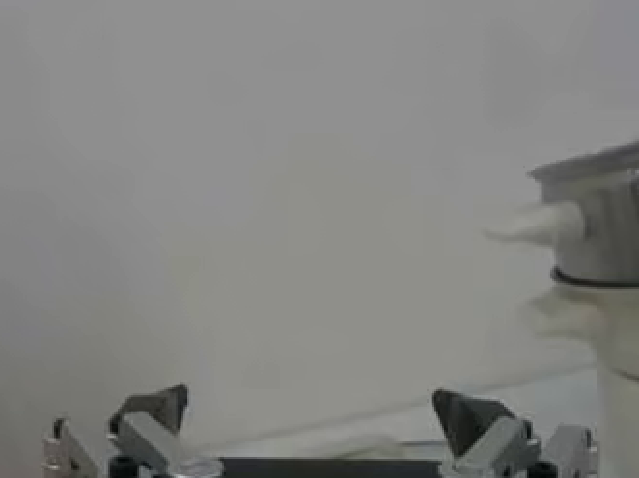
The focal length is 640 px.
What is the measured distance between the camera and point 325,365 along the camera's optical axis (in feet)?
2.342

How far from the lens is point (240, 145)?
702 mm

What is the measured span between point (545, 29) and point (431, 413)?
40.9 cm

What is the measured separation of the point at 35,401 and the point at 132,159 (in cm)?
32.4

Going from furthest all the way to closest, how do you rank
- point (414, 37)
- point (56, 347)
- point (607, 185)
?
1. point (56, 347)
2. point (414, 37)
3. point (607, 185)

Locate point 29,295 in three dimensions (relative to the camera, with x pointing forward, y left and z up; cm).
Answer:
(74.7, 34.9, -6.9)

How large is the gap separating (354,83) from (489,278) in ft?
0.830

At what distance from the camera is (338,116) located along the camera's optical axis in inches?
27.12

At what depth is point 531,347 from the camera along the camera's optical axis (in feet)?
2.247

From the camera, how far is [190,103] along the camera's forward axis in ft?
2.308

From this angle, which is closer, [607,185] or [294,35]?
[607,185]

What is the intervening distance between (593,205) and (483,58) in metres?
0.345

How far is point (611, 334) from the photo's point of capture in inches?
15.13

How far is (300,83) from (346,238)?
0.573 ft

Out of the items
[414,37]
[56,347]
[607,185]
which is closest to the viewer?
[607,185]

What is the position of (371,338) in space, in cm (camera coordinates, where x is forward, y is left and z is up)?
(70.5, -5.7, -11.0)

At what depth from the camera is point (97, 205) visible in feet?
2.379

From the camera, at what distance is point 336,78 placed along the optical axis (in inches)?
26.98

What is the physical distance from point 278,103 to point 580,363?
1.393ft

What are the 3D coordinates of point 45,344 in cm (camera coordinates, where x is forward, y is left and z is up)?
(75.1, 33.2, -12.7)

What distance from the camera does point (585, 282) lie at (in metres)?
0.388

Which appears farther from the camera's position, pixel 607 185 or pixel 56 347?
pixel 56 347

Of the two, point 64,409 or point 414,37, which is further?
point 64,409
